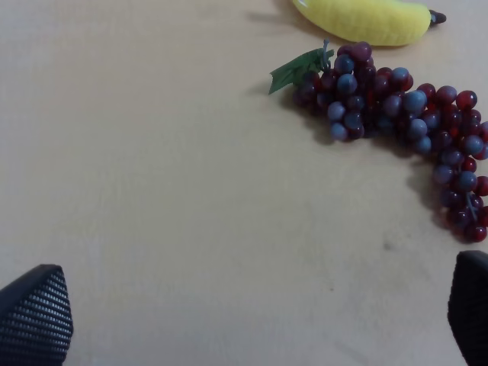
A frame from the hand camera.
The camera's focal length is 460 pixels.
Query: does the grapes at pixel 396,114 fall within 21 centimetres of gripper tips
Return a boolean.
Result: false
